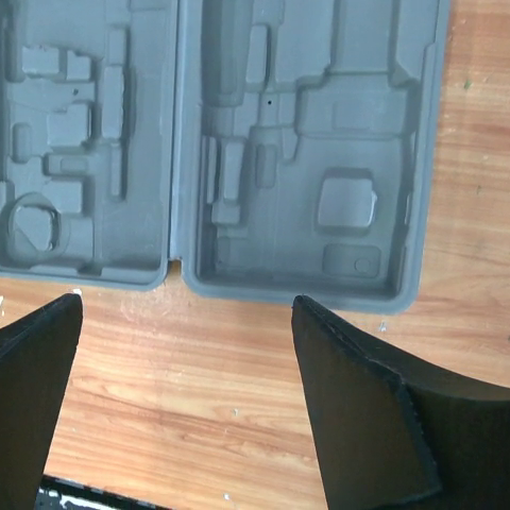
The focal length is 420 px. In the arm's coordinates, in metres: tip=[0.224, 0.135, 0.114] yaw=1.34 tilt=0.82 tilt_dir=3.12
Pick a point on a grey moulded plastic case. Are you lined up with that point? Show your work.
Grey moulded plastic case: pixel (244, 140)
Spot straight below the gripper: (224, 276)
Error right in the image ≈ 0.011 m
Error up in the image ≈ 0.075 m
Image right, in the arm's axes = (cos(yaw), sin(yaw)) = (cos(1.34), sin(1.34)) = (0.229, 0.973)
Image up, in the arm's axes = (-sin(yaw), cos(yaw)) = (-0.973, 0.229)
Move = error right × image right + error up × image up = 0.011 × (0.229, 0.973) + 0.075 × (-0.973, 0.229) = (-0.070, 0.028) m
New position = tip + move = (0.224, 0.135) + (-0.070, 0.028) = (0.154, 0.163) m
Length of the move = √((-0.070)² + 0.028²) = 0.075 m
Lined up (within 0.02 m)? 0.075 ≥ 0.02, so no
